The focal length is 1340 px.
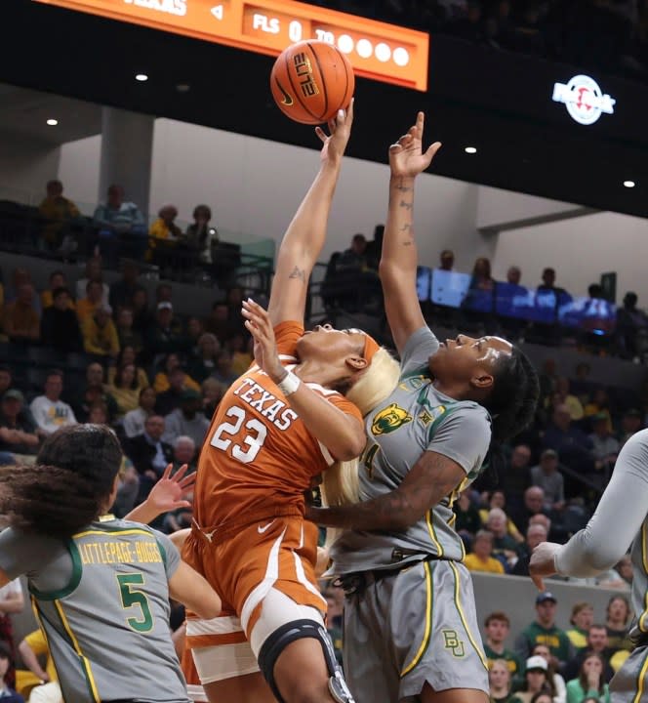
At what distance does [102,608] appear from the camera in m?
3.23

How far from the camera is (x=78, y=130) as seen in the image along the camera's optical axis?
57.3 ft

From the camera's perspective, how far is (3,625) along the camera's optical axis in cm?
721

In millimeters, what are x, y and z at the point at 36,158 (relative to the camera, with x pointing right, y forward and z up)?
(-3737, 17484, 2506)

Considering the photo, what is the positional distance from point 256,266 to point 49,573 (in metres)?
11.9

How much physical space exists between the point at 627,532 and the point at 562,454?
10.9 metres

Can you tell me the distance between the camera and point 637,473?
3143 millimetres

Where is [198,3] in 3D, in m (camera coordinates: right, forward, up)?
(-1.02, 10.91, 2.82)

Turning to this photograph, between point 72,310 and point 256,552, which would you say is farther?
point 72,310

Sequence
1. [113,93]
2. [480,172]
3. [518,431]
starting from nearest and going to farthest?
[518,431]
[113,93]
[480,172]

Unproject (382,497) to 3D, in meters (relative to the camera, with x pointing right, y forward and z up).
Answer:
(0.16, 3.81, -0.41)

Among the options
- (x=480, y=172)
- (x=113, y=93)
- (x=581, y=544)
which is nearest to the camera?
(x=581, y=544)

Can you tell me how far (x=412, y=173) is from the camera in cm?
454

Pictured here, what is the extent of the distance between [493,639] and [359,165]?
1109 centimetres

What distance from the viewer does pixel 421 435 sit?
3.96 m

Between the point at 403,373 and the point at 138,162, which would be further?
the point at 138,162

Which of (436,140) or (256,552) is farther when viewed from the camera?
(436,140)

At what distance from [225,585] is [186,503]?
32 centimetres

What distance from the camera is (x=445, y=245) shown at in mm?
19875

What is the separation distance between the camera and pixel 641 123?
515 inches

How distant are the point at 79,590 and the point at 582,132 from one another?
10.5 m

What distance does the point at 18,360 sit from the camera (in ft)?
38.5

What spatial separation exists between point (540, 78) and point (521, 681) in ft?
20.2
